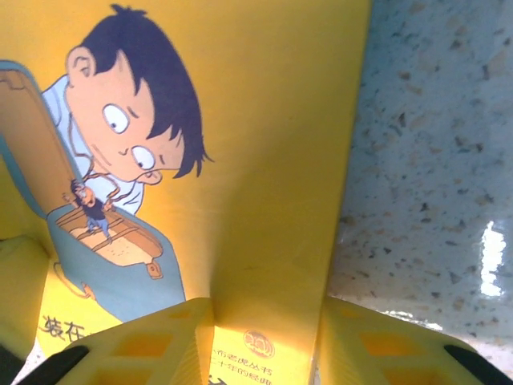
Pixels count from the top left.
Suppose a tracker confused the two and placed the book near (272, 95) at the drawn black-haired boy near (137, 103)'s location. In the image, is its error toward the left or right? left
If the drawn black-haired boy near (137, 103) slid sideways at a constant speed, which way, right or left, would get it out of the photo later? right
